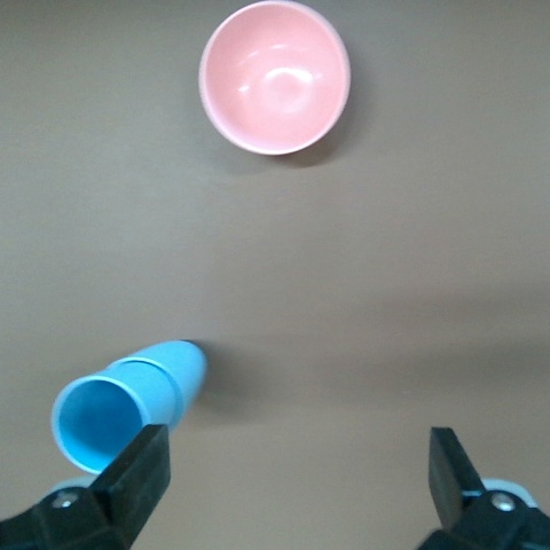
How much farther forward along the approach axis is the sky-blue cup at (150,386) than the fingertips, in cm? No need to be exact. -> Approximately 19 cm
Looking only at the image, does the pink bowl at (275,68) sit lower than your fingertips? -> No
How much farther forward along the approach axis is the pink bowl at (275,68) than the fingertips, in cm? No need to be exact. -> Approximately 30 cm
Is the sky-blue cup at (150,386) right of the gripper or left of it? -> Left
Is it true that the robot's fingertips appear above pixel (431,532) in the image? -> Yes
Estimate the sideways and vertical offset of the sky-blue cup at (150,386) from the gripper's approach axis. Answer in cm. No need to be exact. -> Left: 14 cm and down: 5 cm
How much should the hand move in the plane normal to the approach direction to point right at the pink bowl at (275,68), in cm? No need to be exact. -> Left: 4 cm and up: 23 cm
